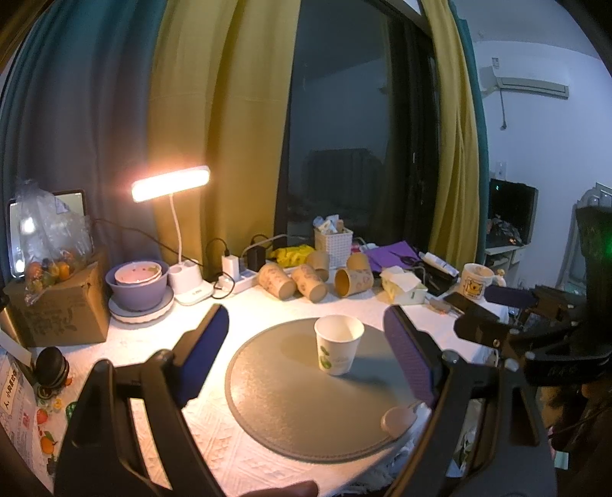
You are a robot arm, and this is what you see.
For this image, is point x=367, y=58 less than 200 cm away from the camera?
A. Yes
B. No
A.
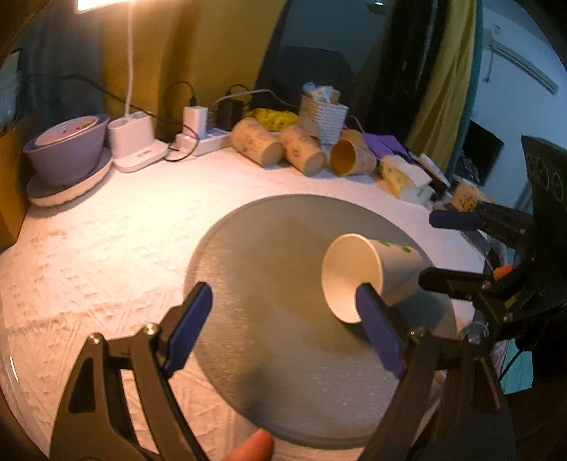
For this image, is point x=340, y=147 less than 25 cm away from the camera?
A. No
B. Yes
A.
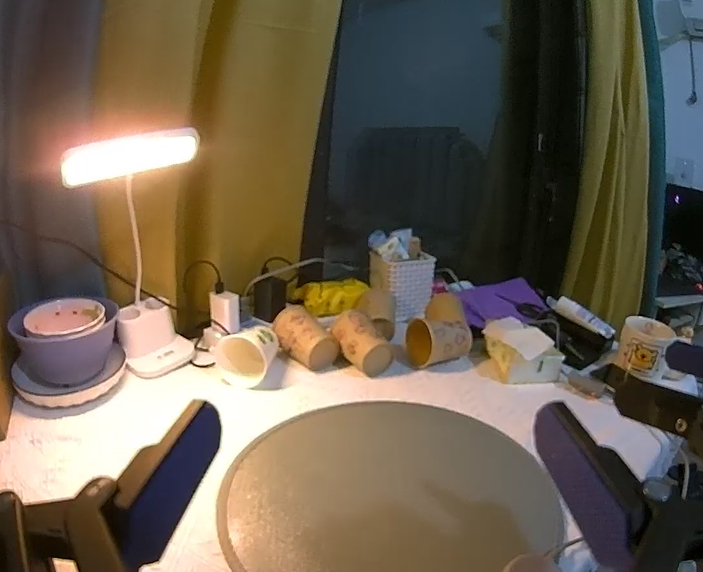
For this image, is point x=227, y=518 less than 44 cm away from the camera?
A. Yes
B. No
A.
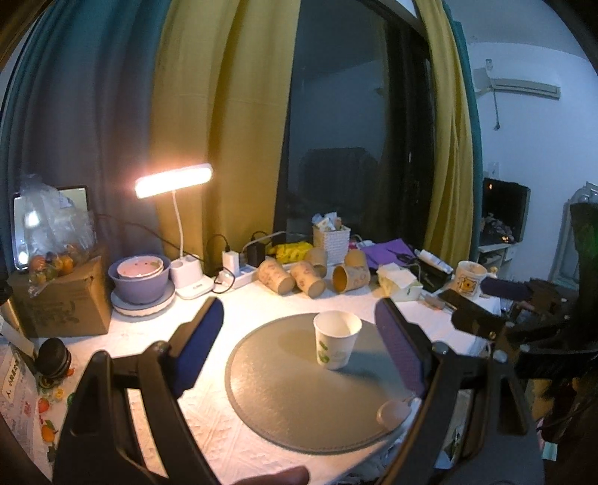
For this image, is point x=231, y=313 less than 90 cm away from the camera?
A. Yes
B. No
A.
